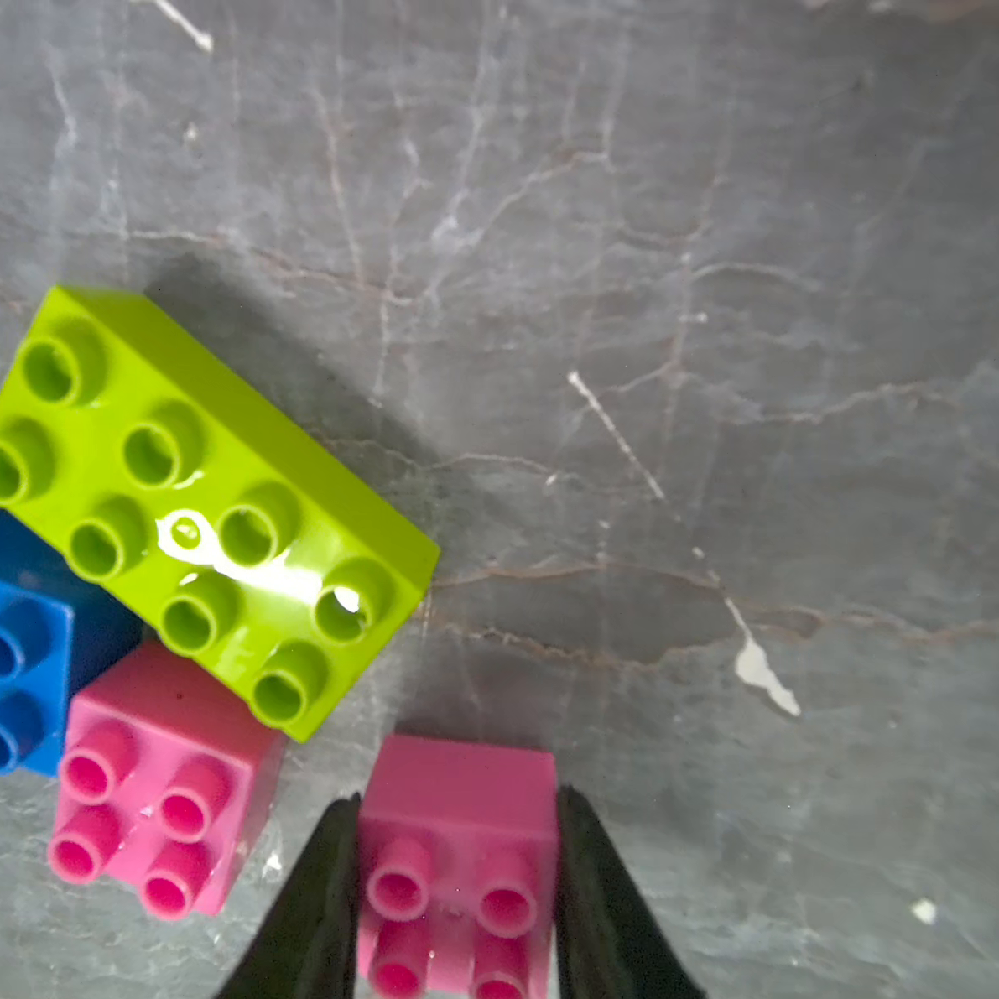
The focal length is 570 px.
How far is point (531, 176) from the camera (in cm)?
8.2
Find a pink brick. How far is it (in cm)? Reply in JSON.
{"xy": [173, 760], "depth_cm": 9.1}
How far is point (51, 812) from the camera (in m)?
0.12
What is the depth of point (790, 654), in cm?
9.5
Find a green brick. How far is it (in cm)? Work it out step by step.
Pixel: (189, 501)
Endpoints: (15, 359), (380, 649)
Size in the image = √((380 - 15)² + (649 - 359)²) = 466 px
True size ≈ 6.1 cm
Depth = focal length × true size / size in the image = 570 × 6.1 / 466 = 7.5 cm
